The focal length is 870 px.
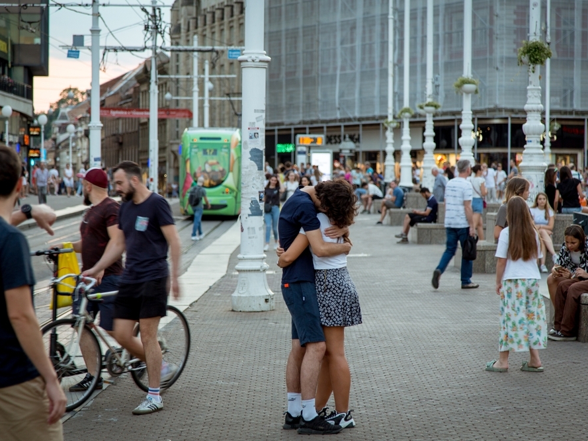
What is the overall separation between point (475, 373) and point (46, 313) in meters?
5.38

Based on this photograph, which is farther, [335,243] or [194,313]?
[194,313]

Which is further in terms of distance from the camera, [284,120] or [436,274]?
[284,120]

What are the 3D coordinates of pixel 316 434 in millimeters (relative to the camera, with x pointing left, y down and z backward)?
(-140, 1328, -5424)

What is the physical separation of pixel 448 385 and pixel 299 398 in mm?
1576

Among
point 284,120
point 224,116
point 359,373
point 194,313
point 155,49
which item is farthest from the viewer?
point 224,116

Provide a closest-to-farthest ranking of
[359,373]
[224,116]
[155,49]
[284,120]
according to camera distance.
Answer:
[359,373] < [155,49] < [284,120] < [224,116]

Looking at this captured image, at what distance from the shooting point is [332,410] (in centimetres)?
595

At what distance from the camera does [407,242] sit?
19610 mm

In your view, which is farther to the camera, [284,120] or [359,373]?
[284,120]

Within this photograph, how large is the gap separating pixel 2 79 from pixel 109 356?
151 ft

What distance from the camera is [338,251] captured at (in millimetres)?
5384

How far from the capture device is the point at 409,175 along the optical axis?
3423 centimetres

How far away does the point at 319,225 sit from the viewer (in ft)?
17.6

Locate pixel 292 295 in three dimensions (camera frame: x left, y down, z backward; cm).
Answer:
(1, 47, -545)

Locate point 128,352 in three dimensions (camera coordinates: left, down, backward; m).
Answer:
(1.19, 0.96, -6.32)

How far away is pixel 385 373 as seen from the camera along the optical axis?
7065mm

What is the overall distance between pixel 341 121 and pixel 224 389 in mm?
48464

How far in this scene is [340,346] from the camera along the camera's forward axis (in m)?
5.47

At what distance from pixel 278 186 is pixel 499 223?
809 cm

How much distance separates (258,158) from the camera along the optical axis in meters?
10.6

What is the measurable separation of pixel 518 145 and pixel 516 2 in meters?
7.36

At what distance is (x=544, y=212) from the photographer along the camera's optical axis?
1337 cm
